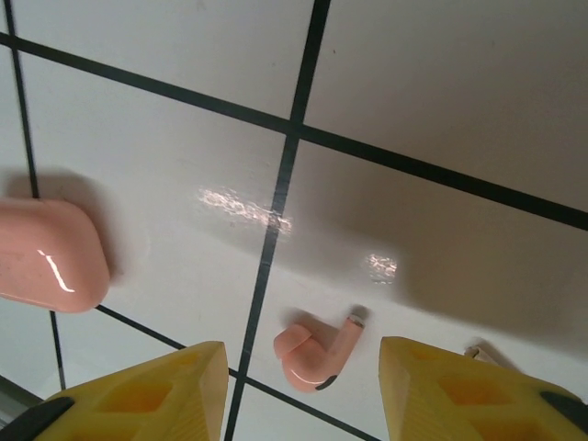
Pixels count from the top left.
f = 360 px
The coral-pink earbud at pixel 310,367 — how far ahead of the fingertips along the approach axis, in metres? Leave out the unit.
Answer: 0.012
